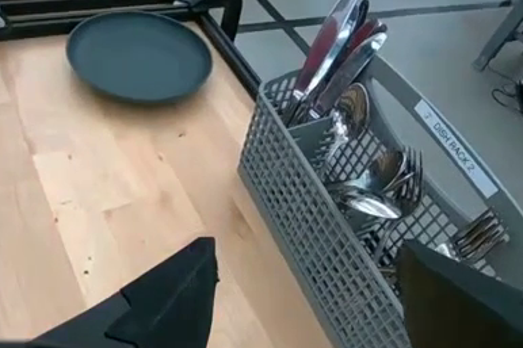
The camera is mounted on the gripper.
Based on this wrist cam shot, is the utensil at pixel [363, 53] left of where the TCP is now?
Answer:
no
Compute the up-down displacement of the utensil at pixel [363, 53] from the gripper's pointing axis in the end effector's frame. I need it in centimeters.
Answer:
1.7 cm up
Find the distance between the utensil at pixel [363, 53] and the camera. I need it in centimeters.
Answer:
roughly 42.5 cm
